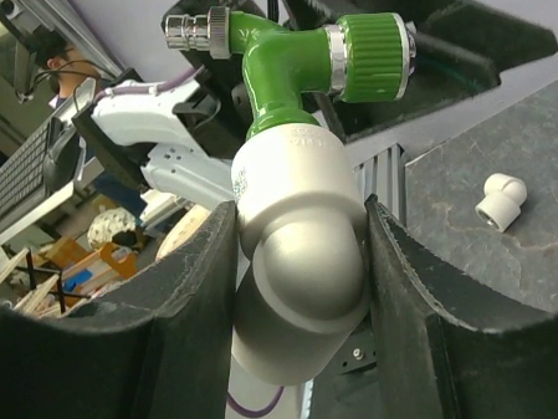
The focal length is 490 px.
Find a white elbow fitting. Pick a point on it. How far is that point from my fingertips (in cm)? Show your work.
Where the fingertips would meet: pixel (306, 212), depth: about 14.9 cm
White elbow fitting: pixel (497, 210), depth: about 50.9 cm
Ahead = object depth - fingertip depth = 50.9 - 14.9 = 36.0 cm
Right of the fingertips: about 19.7 cm
Down from the fingertips: about 4.9 cm
Total distance = sqrt(ahead^2 + right^2 + down^2) = sqrt(36.0^2 + 19.7^2 + 4.9^2) = 41.3 cm
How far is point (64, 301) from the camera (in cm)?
265.6
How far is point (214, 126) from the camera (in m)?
0.379
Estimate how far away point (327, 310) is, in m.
0.122
